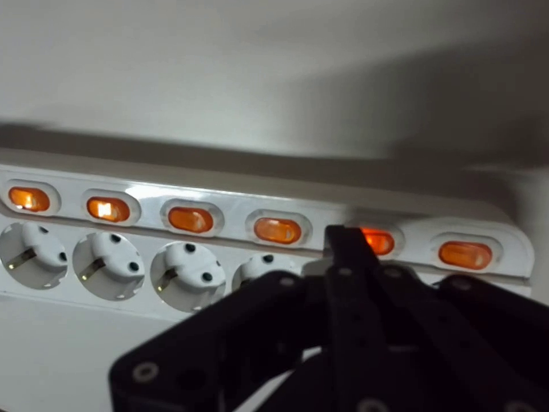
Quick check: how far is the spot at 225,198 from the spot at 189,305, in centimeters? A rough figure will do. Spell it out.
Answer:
six centimetres
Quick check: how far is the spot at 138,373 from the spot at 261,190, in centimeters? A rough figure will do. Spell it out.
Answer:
thirteen centimetres
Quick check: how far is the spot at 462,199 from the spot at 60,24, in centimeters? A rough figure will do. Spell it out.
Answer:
twenty-two centimetres
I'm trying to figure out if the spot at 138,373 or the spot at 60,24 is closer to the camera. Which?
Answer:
the spot at 138,373
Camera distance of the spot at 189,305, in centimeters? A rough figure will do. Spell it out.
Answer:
twenty-two centimetres
